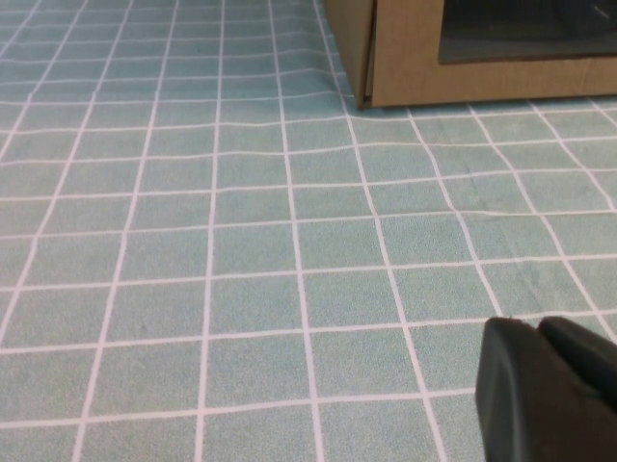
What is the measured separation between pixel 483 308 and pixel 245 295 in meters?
0.119

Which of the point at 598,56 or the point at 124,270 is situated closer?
the point at 124,270

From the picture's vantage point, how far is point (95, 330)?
0.283m

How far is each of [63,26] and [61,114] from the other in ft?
0.585

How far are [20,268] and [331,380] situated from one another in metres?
0.179

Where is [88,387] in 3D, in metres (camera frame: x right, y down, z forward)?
(-0.097, 0.066, 0.259)

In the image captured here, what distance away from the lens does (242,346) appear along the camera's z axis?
0.275 meters

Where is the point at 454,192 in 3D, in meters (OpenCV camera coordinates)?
(0.089, -0.028, 0.365)

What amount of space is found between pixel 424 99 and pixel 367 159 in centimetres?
7.9

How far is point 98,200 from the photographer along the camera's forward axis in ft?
1.183

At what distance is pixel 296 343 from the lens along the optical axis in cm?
27.6

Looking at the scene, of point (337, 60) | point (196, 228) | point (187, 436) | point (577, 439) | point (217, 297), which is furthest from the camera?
point (337, 60)

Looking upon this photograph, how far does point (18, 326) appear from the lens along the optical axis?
0.935ft

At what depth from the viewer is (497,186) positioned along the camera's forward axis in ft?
1.210

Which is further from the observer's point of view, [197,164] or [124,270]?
[197,164]

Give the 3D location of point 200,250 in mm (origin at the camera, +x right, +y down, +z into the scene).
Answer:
(-61, 8, 326)

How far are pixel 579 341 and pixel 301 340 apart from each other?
183 mm

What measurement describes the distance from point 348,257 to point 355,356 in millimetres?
67

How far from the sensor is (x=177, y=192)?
36.6cm

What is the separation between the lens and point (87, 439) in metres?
0.240

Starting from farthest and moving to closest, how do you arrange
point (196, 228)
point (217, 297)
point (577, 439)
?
1. point (196, 228)
2. point (217, 297)
3. point (577, 439)

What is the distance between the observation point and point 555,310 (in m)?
0.291
